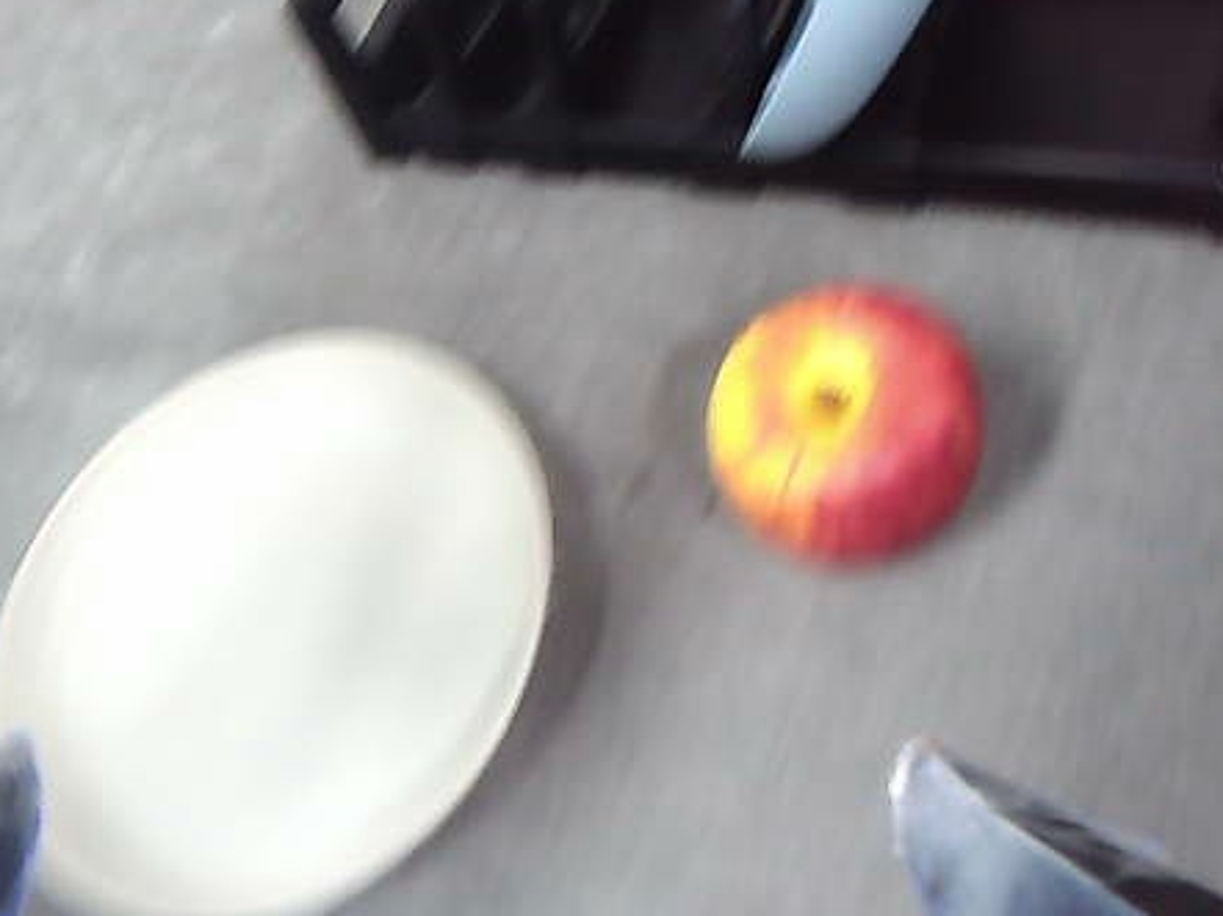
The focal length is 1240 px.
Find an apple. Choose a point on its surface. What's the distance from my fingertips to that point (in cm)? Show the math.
Where the fingertips would meet: pixel (477, 776), depth: about 13.4 cm
Apple: pixel (848, 422), depth: about 31.9 cm
Forward = object depth - fingertip depth = 31.9 - 13.4 = 18.5 cm
Right of the fingertips: about 9.4 cm
Down from the fingertips: about -5.5 cm
Distance = sqrt(forward^2 + right^2 + down^2) = sqrt(18.5^2 + 9.4^2 + (-5.5)^2) = 21.5 cm
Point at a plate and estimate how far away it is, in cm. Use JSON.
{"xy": [264, 651], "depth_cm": 42.3}
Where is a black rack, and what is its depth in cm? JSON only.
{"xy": [1135, 67], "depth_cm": 40.3}
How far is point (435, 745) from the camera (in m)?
0.385
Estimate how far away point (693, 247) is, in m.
0.439
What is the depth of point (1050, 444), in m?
0.361
